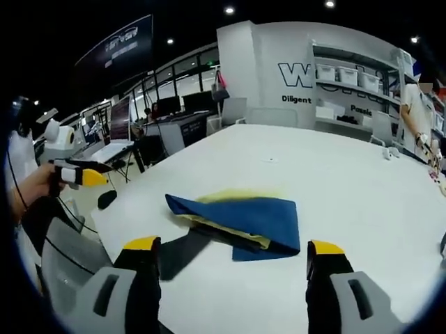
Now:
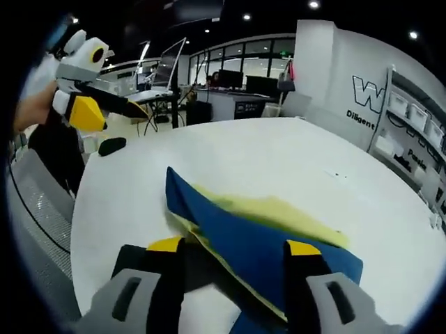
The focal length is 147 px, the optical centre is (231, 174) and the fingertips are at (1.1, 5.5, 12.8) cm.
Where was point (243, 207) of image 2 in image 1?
[214, 198]
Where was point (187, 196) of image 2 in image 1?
[184, 203]
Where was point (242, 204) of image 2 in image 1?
[212, 197]
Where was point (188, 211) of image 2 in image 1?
[188, 210]
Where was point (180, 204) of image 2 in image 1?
[182, 209]
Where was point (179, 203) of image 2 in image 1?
[181, 209]
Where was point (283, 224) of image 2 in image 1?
[238, 197]
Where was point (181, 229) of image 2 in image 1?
[185, 221]
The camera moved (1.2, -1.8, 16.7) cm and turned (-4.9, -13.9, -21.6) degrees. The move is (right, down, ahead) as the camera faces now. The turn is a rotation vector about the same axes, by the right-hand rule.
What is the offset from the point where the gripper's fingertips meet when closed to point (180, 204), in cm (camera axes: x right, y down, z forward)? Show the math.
Same point in image 1: (182, 209)
Lens distortion: too large to triangulate
Estimated depth ≈ 16.0 cm
Right of the camera ≈ -5.8 cm
Down from the camera ≈ 3.5 cm
Offset = (right, down, depth) − fingertips = (-5.8, 3.5, 16.0) − (1.1, 5.5, 12.8) = (-6.9, -2.0, 3.2) cm
Is that point where the fingertips would close? no
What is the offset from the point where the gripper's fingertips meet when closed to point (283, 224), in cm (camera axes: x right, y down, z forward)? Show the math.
Same point in image 1: (238, 197)
Lens distortion: too large to triangulate
Estimated depth ≈ 15.1 cm
Right of the camera ≈ 5.8 cm
Down from the camera ≈ 5.6 cm
Offset = (right, down, depth) − fingertips = (5.8, 5.6, 15.1) − (1.1, 5.5, 12.8) = (4.7, 0.1, 2.3) cm
Is that point where the fingertips would close? no
